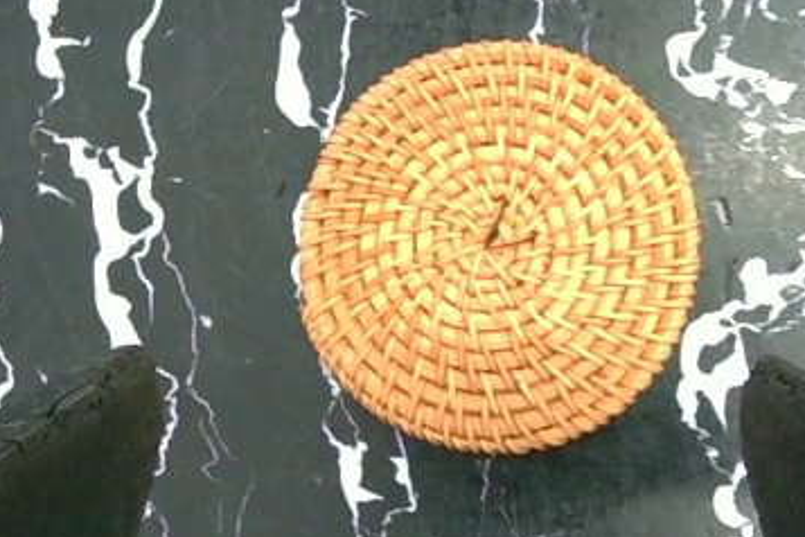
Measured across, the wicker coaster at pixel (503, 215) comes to 96 mm.
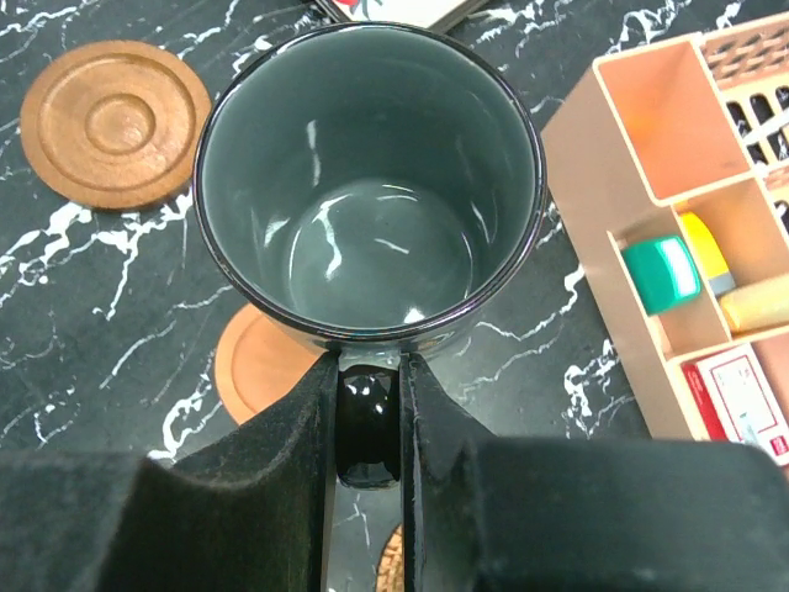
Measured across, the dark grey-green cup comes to 87 mm.
